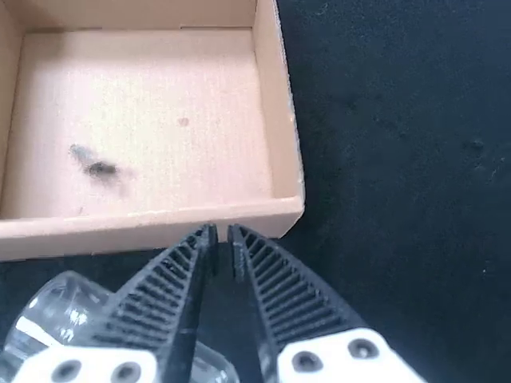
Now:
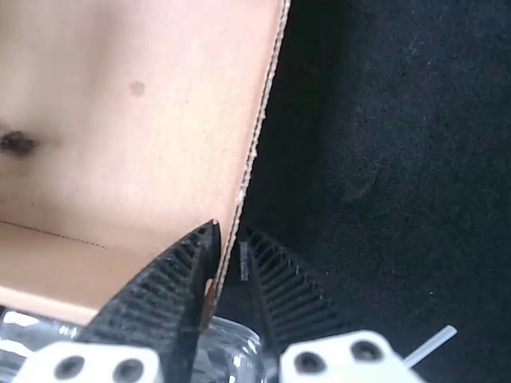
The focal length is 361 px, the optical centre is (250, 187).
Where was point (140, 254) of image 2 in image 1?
hidden
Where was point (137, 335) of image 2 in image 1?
on the gripper
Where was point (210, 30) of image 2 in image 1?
[222, 132]
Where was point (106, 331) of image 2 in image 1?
on the gripper
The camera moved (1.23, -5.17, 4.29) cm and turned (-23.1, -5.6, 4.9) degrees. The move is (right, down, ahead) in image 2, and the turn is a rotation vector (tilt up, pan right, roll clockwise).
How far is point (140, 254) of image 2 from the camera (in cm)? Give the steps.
In image 1: hidden, so can't triangulate
Depth ≈ 14.8 cm
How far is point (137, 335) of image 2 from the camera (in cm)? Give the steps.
In image 1: it moves with the camera, so can't triangulate
Depth ≈ 8.3 cm
